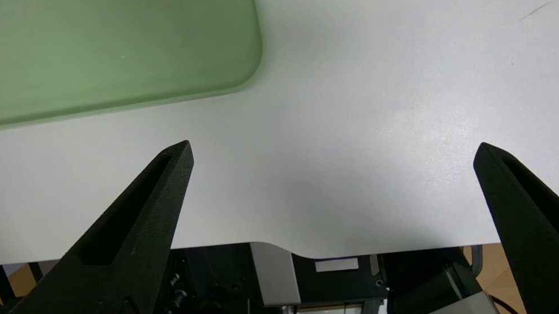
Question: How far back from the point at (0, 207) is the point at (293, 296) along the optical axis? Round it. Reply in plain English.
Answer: Relative to the point at (0, 207), the point at (293, 296) is further back by 10 centimeters.

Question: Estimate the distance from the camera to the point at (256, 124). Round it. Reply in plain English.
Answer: The z-distance from the camera to the point at (256, 124) is 32 centimeters.

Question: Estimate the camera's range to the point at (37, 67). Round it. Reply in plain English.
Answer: Relative to the camera, the point at (37, 67) sits at a depth of 33 centimeters.

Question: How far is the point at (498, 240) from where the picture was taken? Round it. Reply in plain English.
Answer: The point at (498, 240) appears at a camera distance of 31 centimeters.

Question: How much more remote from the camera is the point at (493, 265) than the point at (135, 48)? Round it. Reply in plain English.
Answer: How much farther the point at (493, 265) is than the point at (135, 48) from the camera: 83 centimeters.

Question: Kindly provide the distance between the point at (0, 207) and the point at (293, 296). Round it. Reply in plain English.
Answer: distance from the point at (0, 207) to the point at (293, 296) is roughly 35 centimeters

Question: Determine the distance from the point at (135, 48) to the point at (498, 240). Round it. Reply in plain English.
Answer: Measured in 3D, the distance from the point at (135, 48) to the point at (498, 240) is 35 centimeters.

